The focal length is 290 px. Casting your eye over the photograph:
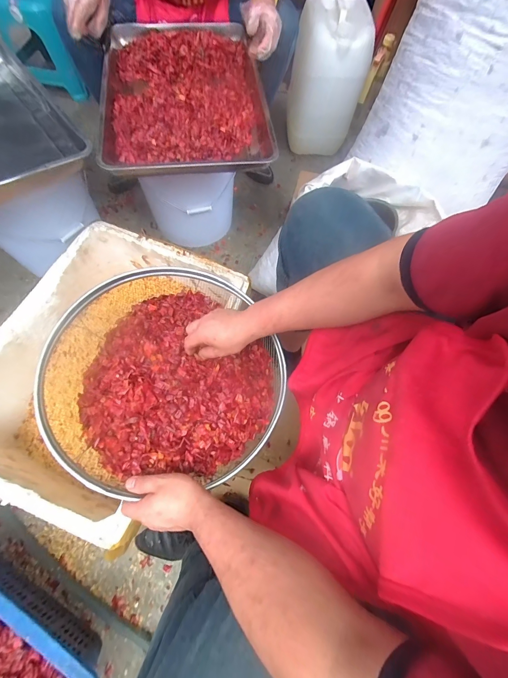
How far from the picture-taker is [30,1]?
1.05 m

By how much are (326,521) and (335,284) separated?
30.1 cm

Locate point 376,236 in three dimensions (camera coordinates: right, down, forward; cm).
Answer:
(19.1, -16.1, 45.7)

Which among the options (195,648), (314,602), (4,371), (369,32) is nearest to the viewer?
(314,602)

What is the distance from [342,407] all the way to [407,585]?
21.7 cm

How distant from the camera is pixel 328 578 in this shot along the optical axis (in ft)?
0.95

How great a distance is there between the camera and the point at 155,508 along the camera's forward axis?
0.39 metres

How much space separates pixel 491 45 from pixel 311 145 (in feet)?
2.18

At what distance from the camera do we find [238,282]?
69.4cm

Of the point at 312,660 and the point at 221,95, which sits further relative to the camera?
the point at 221,95

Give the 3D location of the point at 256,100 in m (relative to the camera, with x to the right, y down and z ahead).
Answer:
(0.007, -0.643, 0.788)

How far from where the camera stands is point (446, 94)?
79.9 centimetres

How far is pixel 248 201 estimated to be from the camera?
3.904 ft

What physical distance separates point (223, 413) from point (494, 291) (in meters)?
0.41

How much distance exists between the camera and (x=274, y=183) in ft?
4.05

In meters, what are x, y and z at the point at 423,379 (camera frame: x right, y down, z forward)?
(0.167, 0.040, 0.288)

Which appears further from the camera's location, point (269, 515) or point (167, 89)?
point (167, 89)

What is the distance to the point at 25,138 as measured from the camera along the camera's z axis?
2.253ft

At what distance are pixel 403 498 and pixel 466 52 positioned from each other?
1.07m

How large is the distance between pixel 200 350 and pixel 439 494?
1.292 feet

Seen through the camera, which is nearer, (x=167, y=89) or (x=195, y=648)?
(x=195, y=648)

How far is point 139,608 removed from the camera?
667mm

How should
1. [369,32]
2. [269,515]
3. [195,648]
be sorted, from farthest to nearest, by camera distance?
[369,32]
[269,515]
[195,648]
